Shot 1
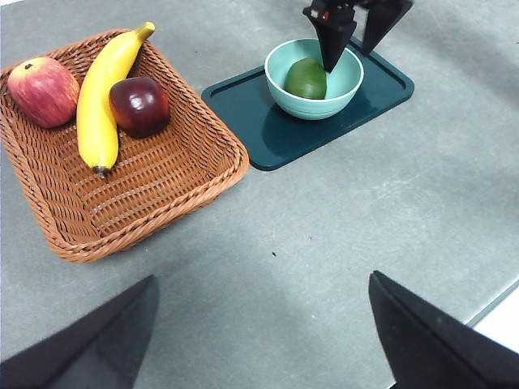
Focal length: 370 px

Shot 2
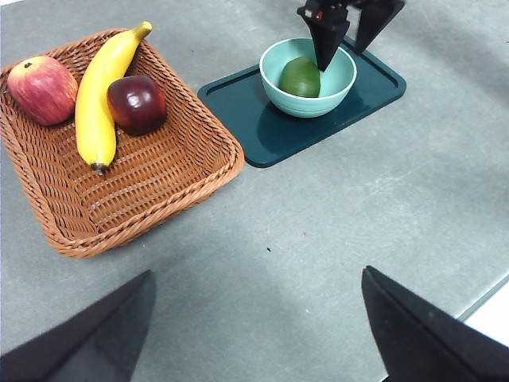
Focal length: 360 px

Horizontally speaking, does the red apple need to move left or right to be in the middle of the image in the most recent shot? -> right
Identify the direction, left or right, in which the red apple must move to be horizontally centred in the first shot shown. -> right
